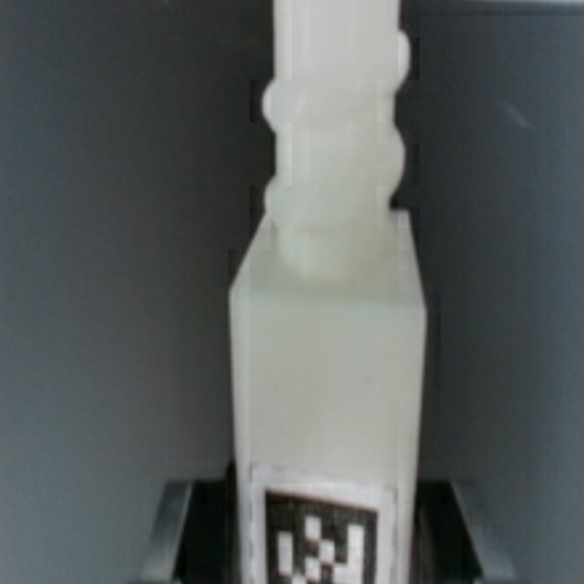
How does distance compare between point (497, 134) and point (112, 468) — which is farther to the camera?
point (112, 468)

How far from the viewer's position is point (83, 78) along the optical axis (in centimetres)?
11.0

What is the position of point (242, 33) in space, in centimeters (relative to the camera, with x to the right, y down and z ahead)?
(-1.2, -3.6, 10.4)

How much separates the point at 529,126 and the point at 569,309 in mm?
27

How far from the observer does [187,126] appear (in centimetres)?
10.8

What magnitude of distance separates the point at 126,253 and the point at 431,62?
8.4 centimetres

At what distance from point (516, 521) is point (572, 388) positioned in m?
0.024

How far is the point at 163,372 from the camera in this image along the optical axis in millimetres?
119

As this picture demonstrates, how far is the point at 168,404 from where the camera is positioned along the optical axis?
120 mm

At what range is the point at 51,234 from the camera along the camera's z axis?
117 millimetres

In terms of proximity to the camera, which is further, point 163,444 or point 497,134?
point 163,444

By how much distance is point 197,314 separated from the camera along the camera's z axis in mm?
115

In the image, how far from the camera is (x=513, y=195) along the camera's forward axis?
3.95 inches

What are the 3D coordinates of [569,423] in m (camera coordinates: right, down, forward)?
(0.070, 0.019, 0.106)

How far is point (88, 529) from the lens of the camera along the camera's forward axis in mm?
130

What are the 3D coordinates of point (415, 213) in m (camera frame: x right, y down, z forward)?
(0.031, -0.011, 0.104)

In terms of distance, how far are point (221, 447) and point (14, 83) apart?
78 millimetres

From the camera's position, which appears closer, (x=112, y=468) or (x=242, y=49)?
(x=242, y=49)

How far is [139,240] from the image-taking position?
11.4 centimetres

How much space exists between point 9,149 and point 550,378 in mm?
147
